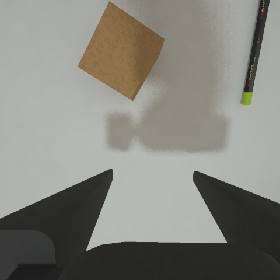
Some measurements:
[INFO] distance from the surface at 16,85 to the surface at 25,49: 43 millimetres
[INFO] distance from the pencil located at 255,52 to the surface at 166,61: 99 millimetres
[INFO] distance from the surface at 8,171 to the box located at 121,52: 210 millimetres
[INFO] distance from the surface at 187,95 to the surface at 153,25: 87 millimetres
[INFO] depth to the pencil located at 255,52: 167 millimetres
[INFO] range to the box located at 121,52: 142 millimetres
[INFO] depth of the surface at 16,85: 190 millimetres
